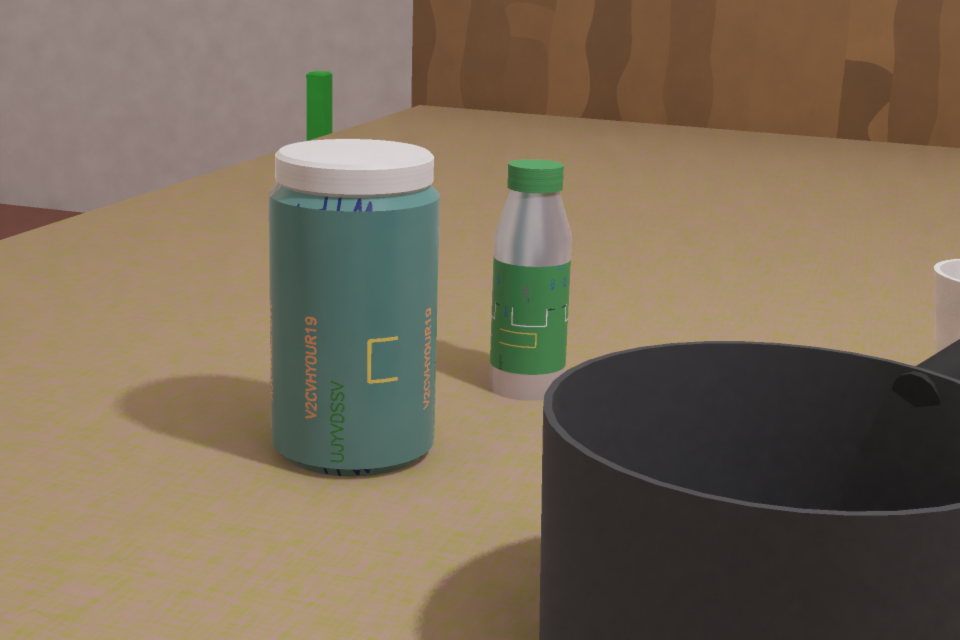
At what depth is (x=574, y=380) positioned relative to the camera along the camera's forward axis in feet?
1.743

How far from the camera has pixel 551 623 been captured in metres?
0.491

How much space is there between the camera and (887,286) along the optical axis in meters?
1.043

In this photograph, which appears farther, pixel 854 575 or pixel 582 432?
pixel 582 432

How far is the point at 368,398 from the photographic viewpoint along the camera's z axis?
25.77 inches

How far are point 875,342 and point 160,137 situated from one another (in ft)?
13.066

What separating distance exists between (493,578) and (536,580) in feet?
0.057

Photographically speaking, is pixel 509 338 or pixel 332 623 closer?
pixel 332 623

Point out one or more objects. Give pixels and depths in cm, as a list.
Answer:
- jar [353, 305]: 64.1 cm

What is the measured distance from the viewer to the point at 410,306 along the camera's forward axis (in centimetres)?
65.3

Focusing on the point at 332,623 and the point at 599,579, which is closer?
the point at 599,579

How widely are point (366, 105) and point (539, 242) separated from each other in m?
3.684

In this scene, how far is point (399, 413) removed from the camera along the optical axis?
66.4 centimetres

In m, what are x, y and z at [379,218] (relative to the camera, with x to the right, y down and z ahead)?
(-0.045, -0.045, 0.632)

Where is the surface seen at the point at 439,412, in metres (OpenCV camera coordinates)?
(-0.022, 0.049, 0.758)

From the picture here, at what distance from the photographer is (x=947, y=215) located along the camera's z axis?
129.8cm

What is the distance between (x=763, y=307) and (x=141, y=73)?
3910 millimetres

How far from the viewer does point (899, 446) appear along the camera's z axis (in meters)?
0.555
